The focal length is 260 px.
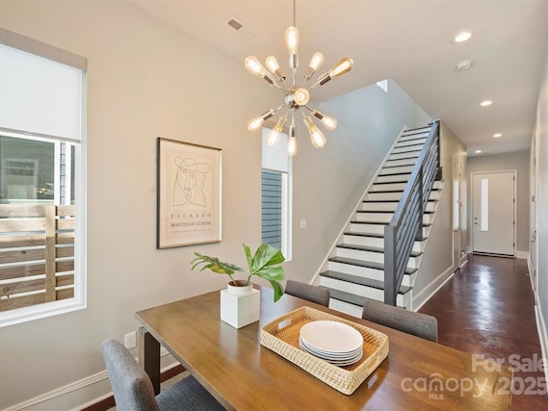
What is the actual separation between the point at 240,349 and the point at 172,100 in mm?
1940

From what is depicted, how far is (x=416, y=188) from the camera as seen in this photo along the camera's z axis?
3.59m

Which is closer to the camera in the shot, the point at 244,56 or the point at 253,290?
the point at 253,290

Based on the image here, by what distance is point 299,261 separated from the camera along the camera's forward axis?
3.45 meters

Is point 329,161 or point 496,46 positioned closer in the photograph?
point 496,46

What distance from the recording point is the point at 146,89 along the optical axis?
2.00 metres

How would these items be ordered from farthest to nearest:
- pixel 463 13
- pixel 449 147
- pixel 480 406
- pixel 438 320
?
pixel 449 147 → pixel 438 320 → pixel 463 13 → pixel 480 406

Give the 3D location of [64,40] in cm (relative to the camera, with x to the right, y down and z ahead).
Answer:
(-134, -105, 162)

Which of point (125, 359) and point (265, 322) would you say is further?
point (265, 322)

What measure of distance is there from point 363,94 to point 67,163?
460cm

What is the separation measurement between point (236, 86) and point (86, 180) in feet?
5.47

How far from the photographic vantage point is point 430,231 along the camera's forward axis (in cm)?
409

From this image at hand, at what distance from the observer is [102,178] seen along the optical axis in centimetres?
178

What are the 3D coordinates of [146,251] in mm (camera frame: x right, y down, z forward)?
(-992, 359, 2011)

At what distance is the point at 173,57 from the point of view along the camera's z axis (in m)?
2.17

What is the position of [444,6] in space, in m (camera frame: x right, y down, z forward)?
(1.23, -1.44, 1.97)

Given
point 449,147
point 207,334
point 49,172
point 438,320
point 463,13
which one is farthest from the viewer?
point 449,147

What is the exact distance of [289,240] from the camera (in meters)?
3.34

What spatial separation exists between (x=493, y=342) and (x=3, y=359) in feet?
13.2

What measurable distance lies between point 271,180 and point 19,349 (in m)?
2.52

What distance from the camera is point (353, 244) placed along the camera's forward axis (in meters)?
4.14

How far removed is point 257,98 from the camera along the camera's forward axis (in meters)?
2.88

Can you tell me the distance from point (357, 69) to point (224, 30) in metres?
1.41
